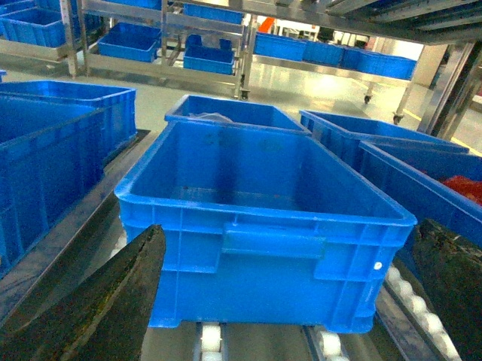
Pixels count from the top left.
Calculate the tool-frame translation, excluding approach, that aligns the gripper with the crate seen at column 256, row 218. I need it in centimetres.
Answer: left 0.2, down 10.2
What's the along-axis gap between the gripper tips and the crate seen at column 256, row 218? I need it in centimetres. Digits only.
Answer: 15.9
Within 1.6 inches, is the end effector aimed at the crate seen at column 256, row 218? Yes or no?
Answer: no
